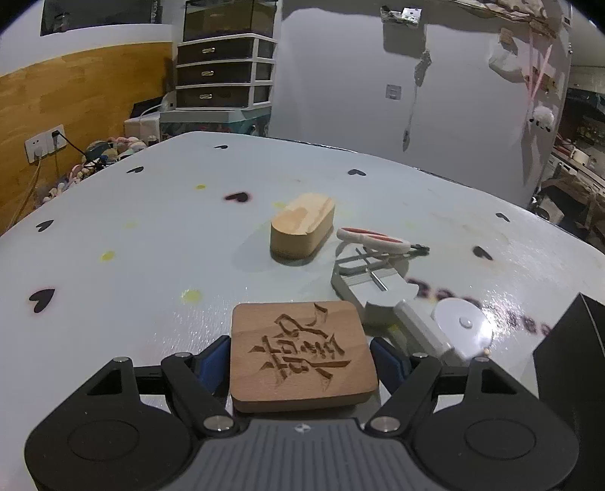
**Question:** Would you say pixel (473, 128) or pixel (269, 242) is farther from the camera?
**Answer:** pixel (473, 128)

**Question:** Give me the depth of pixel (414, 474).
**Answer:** 4.3 centimeters

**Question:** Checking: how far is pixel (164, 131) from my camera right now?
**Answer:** 87.3 centimeters

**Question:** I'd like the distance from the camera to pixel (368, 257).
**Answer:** 21.1 centimeters

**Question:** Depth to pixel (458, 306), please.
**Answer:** 18.6 centimeters

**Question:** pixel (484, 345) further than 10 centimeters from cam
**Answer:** yes

